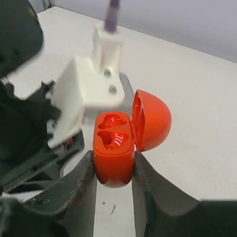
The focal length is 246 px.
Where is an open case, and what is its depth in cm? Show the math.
Location: (115, 146)
Edges: (95, 170), (156, 97)
Apparent size = sqrt((156 - 95)^2 + (170 - 97)^2) = 95 px
Physical size: about 4.8 cm
Depth = focal length * physical size / apparent size = 246 * 4.8 / 95 = 12.4 cm
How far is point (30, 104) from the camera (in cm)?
20.6
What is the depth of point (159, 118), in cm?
11.6
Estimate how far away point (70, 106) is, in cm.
18.3
